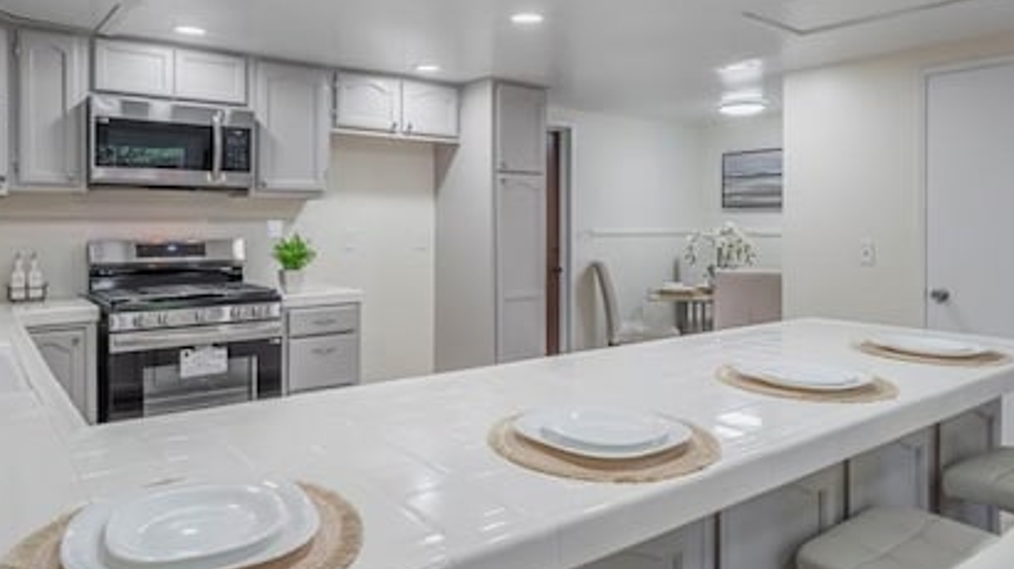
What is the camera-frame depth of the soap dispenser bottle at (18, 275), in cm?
338.5
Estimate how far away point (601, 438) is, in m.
1.169
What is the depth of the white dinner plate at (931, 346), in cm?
205.7
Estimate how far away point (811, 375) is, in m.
1.616
